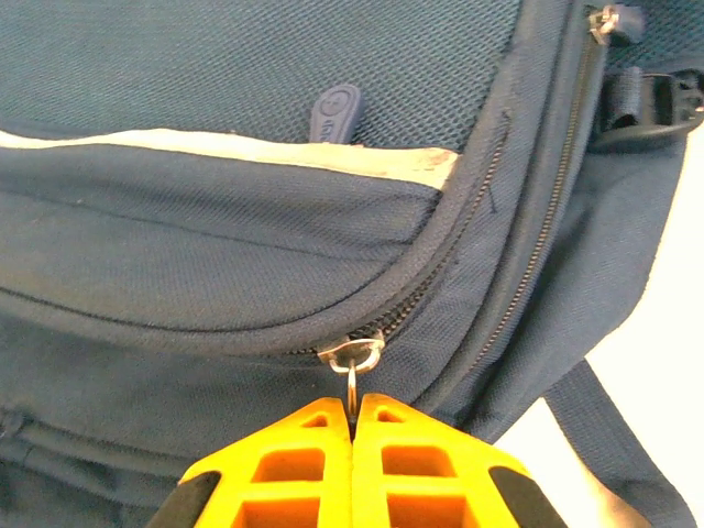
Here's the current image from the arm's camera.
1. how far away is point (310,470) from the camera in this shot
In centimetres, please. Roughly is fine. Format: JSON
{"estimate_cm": 7}
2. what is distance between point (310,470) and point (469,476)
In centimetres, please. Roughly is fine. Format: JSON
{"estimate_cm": 3}
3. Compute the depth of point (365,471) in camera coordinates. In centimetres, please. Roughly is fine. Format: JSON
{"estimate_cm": 6}
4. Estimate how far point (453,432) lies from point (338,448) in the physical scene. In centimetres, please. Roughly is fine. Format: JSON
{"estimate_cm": 2}
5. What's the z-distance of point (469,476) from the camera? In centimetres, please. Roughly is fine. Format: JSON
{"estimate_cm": 6}
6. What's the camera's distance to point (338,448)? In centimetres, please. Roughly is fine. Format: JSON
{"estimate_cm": 7}
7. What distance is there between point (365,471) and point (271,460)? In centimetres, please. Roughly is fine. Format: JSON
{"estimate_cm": 2}
